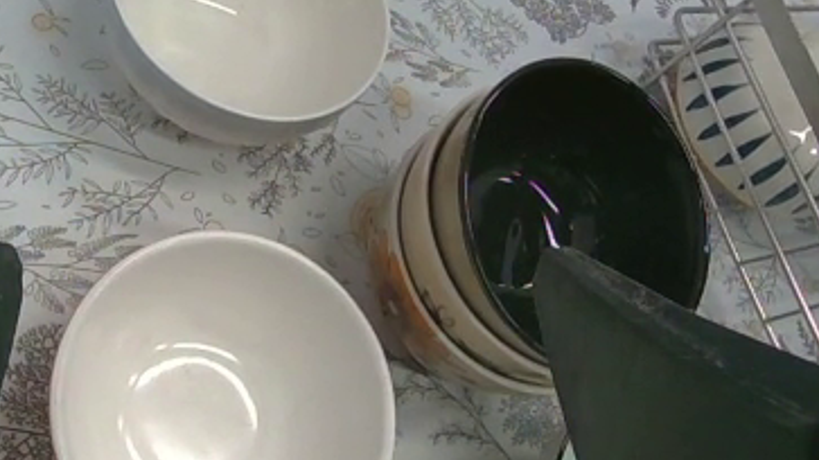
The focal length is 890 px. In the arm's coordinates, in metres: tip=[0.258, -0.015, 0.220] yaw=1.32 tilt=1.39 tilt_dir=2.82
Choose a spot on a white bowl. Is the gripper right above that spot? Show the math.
White bowl: at (219, 377)
Where the gripper would land: (82, 439)
Error right in the image ≈ 0.054 m
Error up in the image ≈ 0.031 m
Image right, in the arm's axes = (cos(yaw), sin(yaw)) = (cos(1.32), sin(1.32)) = (0.248, 0.969)
Image up, in the arm's axes = (-sin(yaw), cos(yaw)) = (-0.969, 0.248)
Move = error right · image right + error up · image up = 0.054 · (0.248, 0.969) + 0.031 · (-0.969, 0.248) = (-0.017, 0.060) m
Target = tip + move = (0.258, -0.015) + (-0.017, 0.060) = (0.241, 0.045) m
Length of the move = √((-0.017)² + 0.060²) = 0.062 m
Lined up (within 0.02 m)? 0.062 ≥ 0.02, so no
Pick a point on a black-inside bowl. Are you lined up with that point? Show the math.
Black-inside bowl: at (576, 163)
Where the gripper would land: (82, 439)
Error right in the image ≈ 0.173 m
Error up in the image ≈ 0.111 m
Image right, in the arm's axes = (cos(yaw), sin(yaw)) = (cos(1.32), sin(1.32)) = (0.248, 0.969)
Image up, in the arm's axes = (-sin(yaw), cos(yaw)) = (-0.969, 0.248)
Move = error right · image right + error up · image up = 0.173 · (0.248, 0.969) + 0.111 · (-0.969, 0.248) = (-0.065, 0.195) m
Target = tip + move = (0.258, -0.015) + (-0.065, 0.195) = (0.193, 0.180) m
Length of the move = √((-0.065)² + 0.195²) = 0.206 m
Lined up (within 0.02 m)? 0.206 ≥ 0.02, so no
